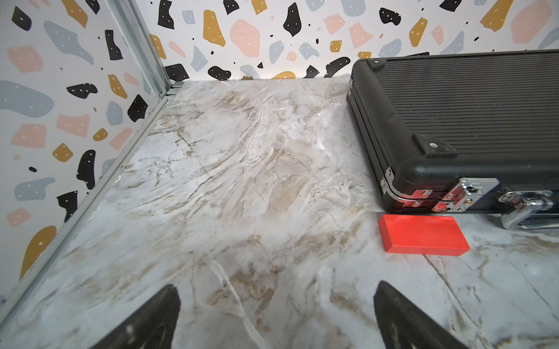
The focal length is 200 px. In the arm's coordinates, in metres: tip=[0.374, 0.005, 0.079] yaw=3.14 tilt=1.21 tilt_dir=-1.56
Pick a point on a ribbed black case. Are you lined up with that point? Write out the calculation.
Ribbed black case: at (478, 104)
Going straight down, the gripper lands at: (280, 320)
Offset right in the picture ≈ 0.200 m
Offset up in the picture ≈ 0.155 m
Picture right, in the arm's axes = (cos(yaw), sin(yaw)) = (cos(3.14), sin(3.14)) = (-1.000, 0.002)
Picture up, in the arm's axes = (-sin(yaw), cos(yaw)) = (-0.002, -1.000)
Move = offset right × picture right + offset up × picture up = 0.200 × (-1.000, 0.002) + 0.155 × (-0.002, -1.000) = (-0.200, -0.155) m
New position = tip + move = (0.374, 0.005) + (-0.200, -0.155) = (0.174, -0.150) m
Length of the move = √((-0.200)² + (-0.155)²) = 0.253 m
Lined up (within 0.02 m)? 0.253 ≥ 0.02, so no
